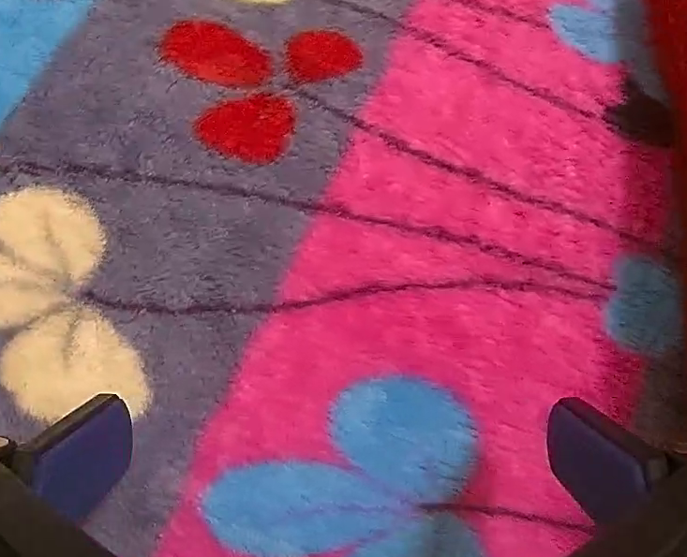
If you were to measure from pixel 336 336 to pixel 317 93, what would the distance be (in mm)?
79

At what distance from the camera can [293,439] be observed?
17.9cm

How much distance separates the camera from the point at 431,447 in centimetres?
18.5

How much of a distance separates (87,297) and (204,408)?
0.143 feet

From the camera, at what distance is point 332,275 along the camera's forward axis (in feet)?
0.64

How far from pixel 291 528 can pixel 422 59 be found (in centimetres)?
15.6

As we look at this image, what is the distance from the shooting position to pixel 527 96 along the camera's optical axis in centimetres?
23.2

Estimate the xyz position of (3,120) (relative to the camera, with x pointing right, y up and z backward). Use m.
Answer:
(-0.105, 0.047, -0.193)

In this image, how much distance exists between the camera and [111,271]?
0.603ft

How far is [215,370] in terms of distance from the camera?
181 mm

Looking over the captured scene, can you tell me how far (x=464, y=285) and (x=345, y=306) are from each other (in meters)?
0.04

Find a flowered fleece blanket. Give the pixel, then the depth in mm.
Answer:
(268, 191), 200 mm

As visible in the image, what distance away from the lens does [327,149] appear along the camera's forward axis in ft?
0.69

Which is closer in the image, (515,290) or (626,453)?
(626,453)

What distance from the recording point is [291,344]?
18.7cm

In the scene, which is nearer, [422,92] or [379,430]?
[379,430]

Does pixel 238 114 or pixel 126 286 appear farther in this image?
pixel 238 114

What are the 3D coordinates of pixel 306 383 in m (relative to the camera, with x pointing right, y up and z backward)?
(-0.010, -0.028, -0.184)
